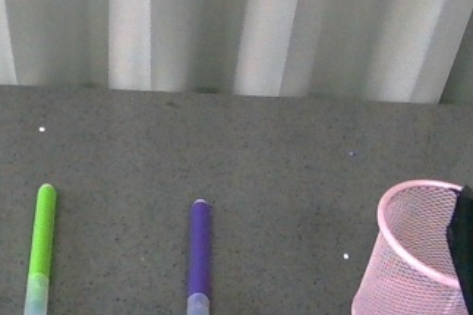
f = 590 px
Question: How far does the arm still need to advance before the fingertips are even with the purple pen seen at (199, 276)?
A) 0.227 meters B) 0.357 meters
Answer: A) 0.227 meters

